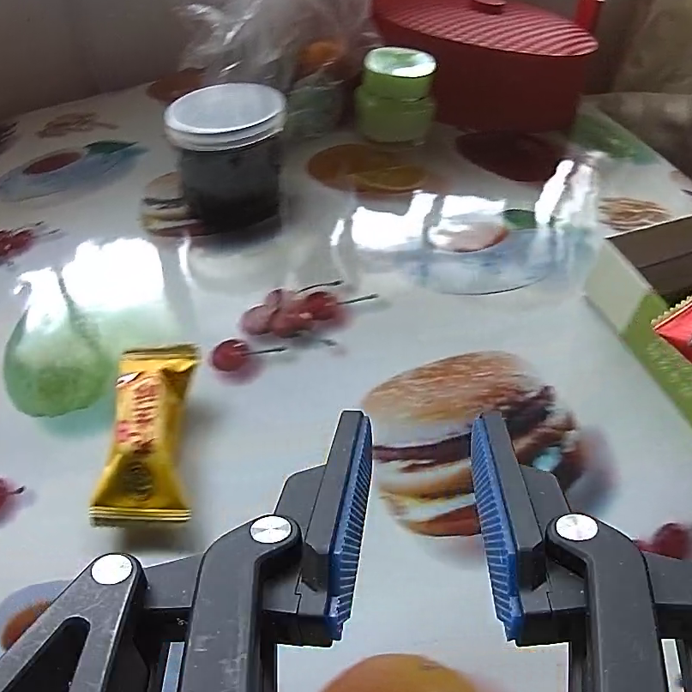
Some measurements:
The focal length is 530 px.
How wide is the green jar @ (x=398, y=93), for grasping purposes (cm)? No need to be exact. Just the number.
5
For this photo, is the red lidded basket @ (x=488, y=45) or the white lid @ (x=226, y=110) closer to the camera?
white lid
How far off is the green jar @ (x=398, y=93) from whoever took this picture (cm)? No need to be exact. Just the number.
34
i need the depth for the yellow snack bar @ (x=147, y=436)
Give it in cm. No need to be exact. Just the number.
17
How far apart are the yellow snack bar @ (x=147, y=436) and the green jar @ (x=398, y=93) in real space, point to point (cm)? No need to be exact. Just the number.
27
